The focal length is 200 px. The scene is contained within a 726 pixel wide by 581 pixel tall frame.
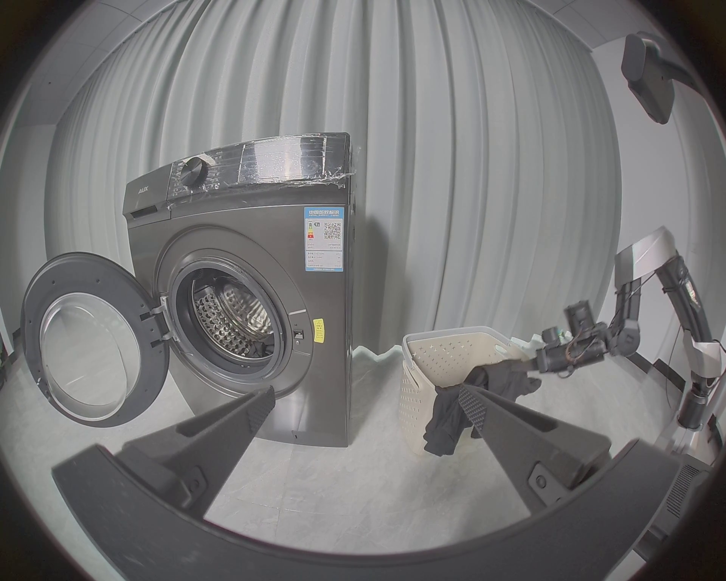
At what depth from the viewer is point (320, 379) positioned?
1.400 ft

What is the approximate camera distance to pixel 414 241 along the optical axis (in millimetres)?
918

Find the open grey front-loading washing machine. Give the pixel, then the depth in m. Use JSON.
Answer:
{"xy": [249, 227], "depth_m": 0.312}

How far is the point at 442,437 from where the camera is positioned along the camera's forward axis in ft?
1.221

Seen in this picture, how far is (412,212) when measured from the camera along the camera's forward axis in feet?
2.895

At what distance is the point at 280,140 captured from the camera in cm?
26.7

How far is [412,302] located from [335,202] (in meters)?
0.795

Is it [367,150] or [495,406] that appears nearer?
[495,406]

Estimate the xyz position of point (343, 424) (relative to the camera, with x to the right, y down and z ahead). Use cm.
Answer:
(-5.3, 38.5, 49.2)

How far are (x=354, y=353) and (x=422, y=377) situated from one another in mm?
648

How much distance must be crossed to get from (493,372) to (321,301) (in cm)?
40.9

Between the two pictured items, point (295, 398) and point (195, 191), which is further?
point (295, 398)

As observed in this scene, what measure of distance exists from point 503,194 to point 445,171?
0.345 m

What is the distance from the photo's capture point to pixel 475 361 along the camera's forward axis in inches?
27.57

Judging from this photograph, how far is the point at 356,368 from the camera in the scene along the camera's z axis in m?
0.952

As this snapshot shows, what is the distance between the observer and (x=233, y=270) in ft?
1.118

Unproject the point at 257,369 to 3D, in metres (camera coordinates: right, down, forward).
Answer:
(-0.271, 0.206, 0.450)

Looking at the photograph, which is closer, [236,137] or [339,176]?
[339,176]
